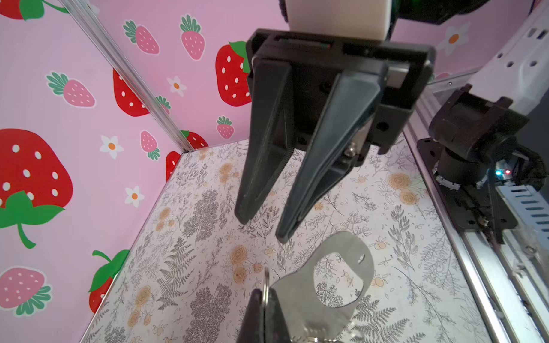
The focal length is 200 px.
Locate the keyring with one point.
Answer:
(266, 284)

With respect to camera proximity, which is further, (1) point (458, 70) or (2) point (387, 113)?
(1) point (458, 70)

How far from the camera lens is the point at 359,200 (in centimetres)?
41.4

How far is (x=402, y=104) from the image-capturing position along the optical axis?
0.371ft

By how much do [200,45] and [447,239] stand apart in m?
0.68

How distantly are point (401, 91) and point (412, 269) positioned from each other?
1.003 ft

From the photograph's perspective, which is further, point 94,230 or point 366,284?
point 94,230

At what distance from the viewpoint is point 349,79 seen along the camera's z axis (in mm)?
99

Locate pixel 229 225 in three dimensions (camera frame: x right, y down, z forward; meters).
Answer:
(-0.112, 0.124, 0.478)

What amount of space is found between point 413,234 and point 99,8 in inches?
34.15

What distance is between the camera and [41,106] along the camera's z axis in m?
0.43

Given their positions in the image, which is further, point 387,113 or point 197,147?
point 197,147

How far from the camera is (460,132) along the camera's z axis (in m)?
0.29

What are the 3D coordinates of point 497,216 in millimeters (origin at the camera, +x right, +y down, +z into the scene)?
(324, 62, 306)

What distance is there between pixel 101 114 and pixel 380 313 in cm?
77.0

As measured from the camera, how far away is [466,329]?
25.4 centimetres

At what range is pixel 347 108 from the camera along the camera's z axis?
0.314 ft

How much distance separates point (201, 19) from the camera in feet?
1.71
